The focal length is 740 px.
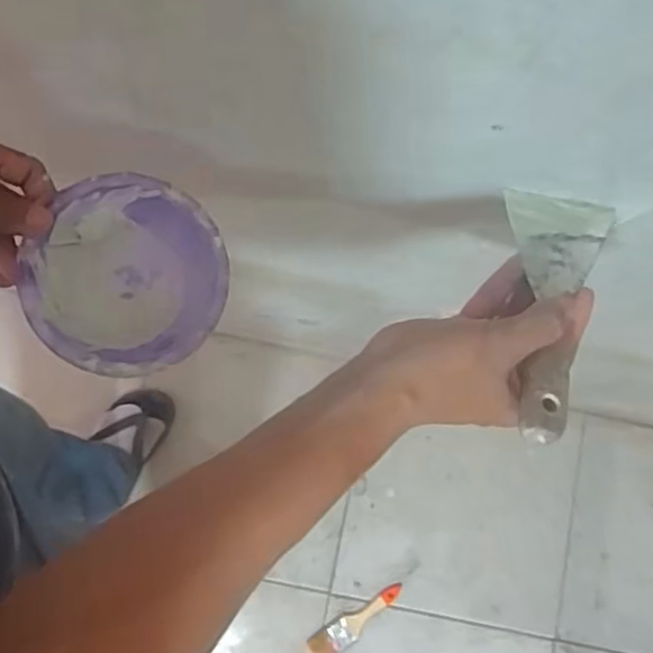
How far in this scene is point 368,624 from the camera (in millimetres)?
1282

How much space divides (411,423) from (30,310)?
24.5 centimetres

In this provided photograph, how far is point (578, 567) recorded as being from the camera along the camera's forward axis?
131.6 cm

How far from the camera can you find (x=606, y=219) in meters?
0.487

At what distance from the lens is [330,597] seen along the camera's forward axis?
1287 mm

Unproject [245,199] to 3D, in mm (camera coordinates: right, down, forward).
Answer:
(-70, -110, 643)

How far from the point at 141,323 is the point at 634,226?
13.82 inches

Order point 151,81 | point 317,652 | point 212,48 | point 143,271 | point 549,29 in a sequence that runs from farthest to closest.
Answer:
point 317,652, point 143,271, point 151,81, point 212,48, point 549,29

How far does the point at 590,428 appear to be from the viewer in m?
1.335

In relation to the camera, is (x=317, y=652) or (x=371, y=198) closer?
(x=371, y=198)

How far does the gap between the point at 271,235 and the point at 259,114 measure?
275mm

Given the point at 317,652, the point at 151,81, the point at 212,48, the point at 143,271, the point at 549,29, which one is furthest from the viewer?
the point at 317,652

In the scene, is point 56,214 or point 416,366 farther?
point 56,214

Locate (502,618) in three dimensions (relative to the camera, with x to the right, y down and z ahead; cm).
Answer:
(30.6, 50.6, 129.1)

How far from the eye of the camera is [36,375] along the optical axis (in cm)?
130.3

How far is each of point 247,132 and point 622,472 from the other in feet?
3.620

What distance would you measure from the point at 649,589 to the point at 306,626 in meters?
0.607

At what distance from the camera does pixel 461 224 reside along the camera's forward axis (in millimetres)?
582

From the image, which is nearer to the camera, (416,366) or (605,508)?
(416,366)

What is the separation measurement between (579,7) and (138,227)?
0.332 m

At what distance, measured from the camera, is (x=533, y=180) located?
47.1cm

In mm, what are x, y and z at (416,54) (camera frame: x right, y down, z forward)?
(44, -134, 364)

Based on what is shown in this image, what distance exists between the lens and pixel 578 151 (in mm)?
420
